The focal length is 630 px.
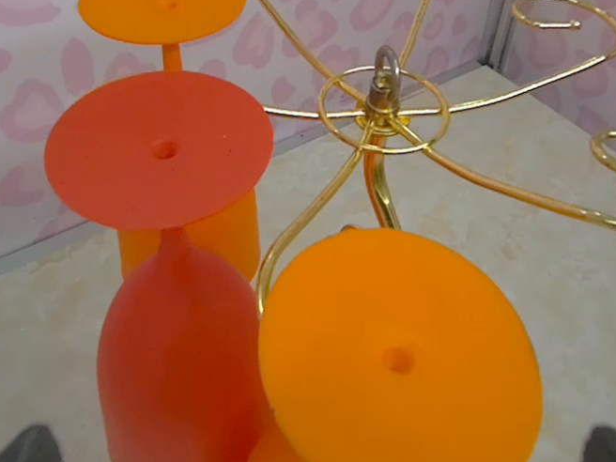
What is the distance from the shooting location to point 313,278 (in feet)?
0.62

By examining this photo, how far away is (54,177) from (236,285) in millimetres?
94

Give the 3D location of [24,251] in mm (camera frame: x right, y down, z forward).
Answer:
(-272, 13, 622)

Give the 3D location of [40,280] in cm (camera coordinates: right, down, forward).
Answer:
(-24.6, 3.7, 60.1)

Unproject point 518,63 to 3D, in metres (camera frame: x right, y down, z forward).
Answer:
(0.316, -0.237, 0.917)

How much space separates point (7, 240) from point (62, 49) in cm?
19.4

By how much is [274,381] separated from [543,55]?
83.2cm

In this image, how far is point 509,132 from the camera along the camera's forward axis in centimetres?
78.7

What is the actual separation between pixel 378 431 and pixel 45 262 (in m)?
0.52

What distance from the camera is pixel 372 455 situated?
6.41 inches

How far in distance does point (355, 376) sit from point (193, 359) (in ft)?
0.34

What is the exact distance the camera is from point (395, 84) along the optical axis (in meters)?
0.26

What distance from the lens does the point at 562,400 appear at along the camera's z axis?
21.93 inches

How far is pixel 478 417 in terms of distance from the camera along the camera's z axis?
17.0 cm

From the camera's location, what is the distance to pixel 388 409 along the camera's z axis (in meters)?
0.17

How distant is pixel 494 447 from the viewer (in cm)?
16.5

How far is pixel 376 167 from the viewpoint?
0.28 m
